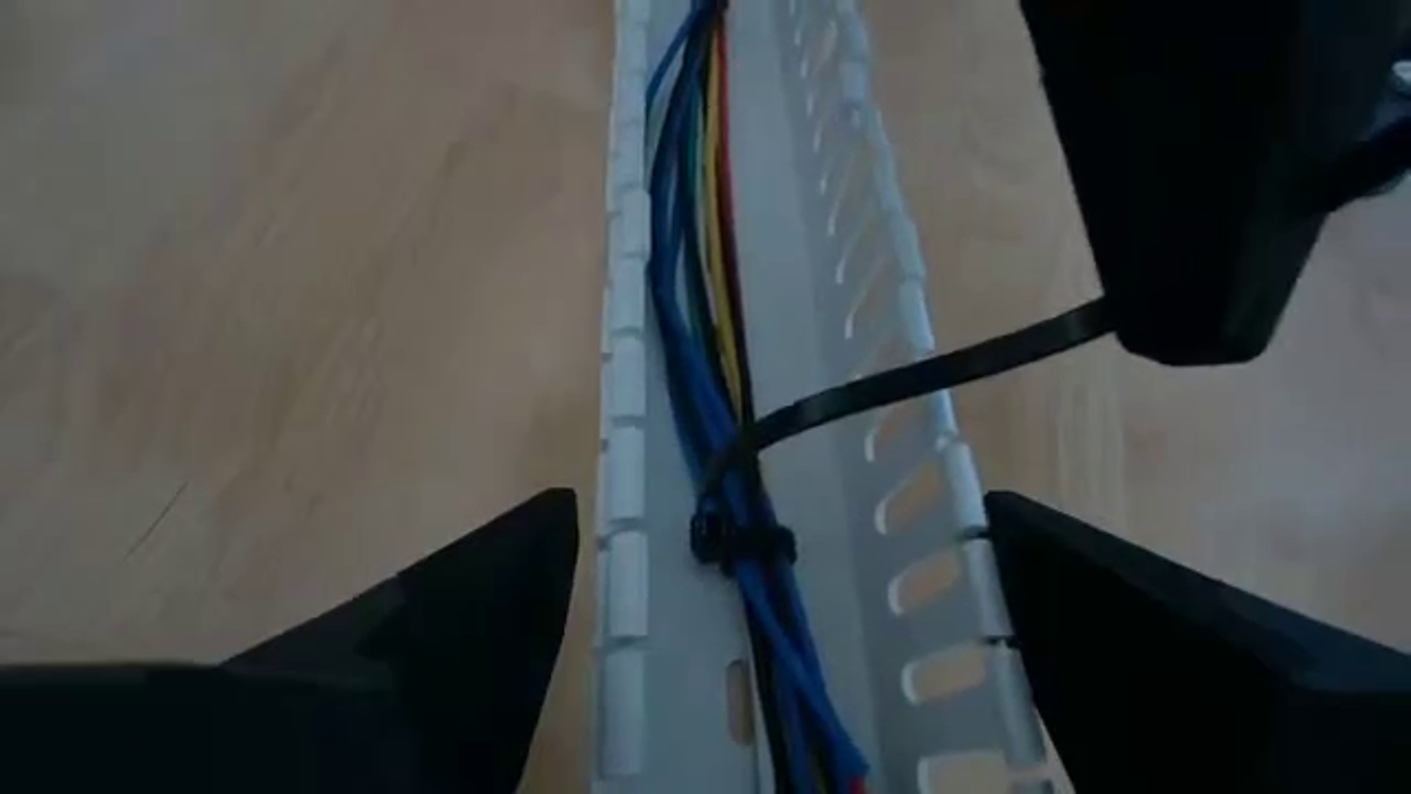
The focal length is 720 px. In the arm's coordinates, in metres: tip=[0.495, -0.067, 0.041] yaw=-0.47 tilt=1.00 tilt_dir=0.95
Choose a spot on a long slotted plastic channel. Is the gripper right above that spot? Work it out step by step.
Long slotted plastic channel: at (669, 653)
Spot straight below the gripper: (727, 597)
Error right in the image ≈ -0.011 m
Error up in the image ≈ -0.010 m
Image right, in the arm's axes = (cos(yaw), sin(yaw)) = (cos(-0.47), sin(-0.47)) = (0.892, -0.453)
Image up, in the arm's axes = (-sin(yaw), cos(yaw)) = (0.453, 0.892)
Move = error right * image right + error up * image up = -0.011 * (0.892, -0.453) + (-0.010) * (0.453, 0.892) = (-0.014, -0.004) m
New position = tip + move = (0.495, -0.067) + (-0.014, -0.004) = (0.481, -0.071) m
Distance to move = sqrt((-0.014)^2 + (-0.004)^2) = 0.015 m
Lined up (within 0.02 m)? 0.015 < 0.02, so yes
